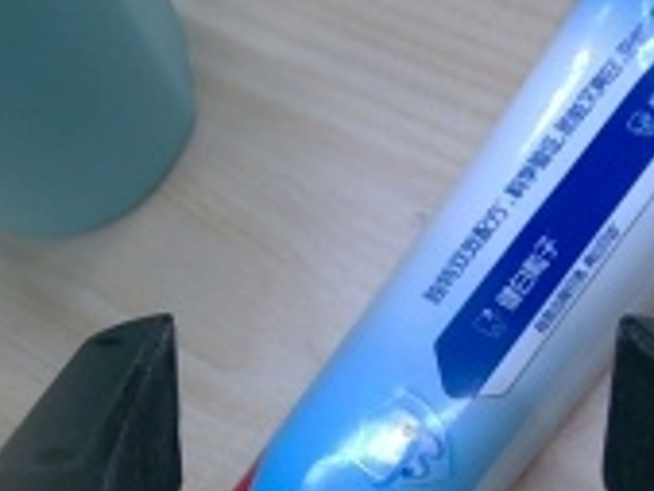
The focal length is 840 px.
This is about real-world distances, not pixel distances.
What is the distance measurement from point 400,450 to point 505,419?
0.061 feet

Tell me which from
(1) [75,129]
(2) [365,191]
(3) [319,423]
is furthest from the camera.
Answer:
(2) [365,191]

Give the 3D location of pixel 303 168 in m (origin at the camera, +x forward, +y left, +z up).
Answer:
(0.194, 0.005, 0.017)

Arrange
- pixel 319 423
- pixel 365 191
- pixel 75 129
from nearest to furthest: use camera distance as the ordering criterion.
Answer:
pixel 319 423, pixel 75 129, pixel 365 191

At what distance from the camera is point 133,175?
19.0 cm

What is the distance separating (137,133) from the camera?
18.3 centimetres

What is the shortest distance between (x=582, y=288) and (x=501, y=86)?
0.061m

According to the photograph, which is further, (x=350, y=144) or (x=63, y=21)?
(x=350, y=144)

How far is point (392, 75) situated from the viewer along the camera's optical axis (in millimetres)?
196

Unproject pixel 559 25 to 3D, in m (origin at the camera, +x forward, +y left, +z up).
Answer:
(0.177, -0.047, 0.045)

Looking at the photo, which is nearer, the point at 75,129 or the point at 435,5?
the point at 75,129

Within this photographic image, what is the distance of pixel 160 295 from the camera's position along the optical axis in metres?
0.191

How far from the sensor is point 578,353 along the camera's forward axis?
0.474 feet

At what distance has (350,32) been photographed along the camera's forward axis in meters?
0.203

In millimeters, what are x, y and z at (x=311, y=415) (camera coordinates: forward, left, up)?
(145, 3, -30)

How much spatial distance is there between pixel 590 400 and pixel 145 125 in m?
0.108

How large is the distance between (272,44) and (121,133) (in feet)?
0.158

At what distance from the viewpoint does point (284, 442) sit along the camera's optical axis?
0.474 feet

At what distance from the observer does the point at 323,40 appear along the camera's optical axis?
0.204 metres

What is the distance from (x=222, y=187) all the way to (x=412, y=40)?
5.5 centimetres

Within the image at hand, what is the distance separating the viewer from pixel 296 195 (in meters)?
0.192

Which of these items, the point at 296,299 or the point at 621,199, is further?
the point at 296,299
